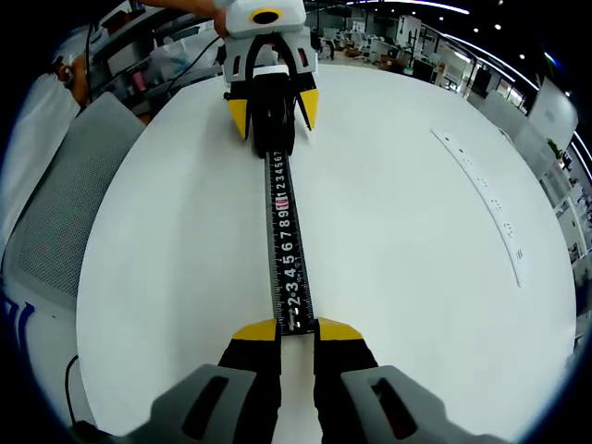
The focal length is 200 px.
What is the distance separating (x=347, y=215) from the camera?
0.17 metres

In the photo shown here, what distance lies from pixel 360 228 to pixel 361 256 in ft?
0.09

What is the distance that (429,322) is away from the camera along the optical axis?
0.12 metres

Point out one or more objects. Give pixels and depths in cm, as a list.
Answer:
- blade (284, 232): 14.6 cm

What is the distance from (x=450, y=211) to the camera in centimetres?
17.4

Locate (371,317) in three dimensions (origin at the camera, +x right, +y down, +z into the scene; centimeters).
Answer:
(5.3, 6.5, 12.6)

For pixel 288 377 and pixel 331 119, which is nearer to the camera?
pixel 288 377

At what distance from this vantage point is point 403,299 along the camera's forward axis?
0.13 meters

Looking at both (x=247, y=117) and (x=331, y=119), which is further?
(x=331, y=119)

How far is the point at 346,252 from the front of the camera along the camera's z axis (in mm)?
153

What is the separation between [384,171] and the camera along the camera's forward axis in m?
0.20

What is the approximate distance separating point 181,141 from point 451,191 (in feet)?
1.28

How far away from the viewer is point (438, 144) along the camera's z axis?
24.2 centimetres

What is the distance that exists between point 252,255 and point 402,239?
131 millimetres

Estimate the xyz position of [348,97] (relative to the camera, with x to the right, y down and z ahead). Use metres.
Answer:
(0.095, -0.254, 0.308)

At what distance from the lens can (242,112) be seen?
181 millimetres

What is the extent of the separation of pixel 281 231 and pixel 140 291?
148 millimetres

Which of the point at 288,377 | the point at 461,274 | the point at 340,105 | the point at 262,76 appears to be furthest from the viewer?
the point at 340,105
